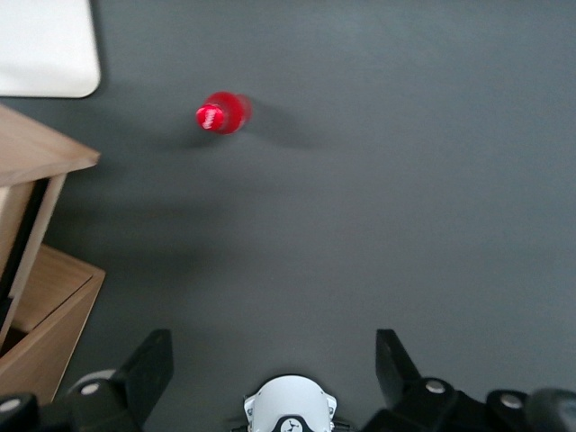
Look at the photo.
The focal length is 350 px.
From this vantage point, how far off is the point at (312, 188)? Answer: 57.2 cm or so.
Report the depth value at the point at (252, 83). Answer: Close to 51.9 cm.
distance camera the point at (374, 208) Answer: It's 58.6 cm away.
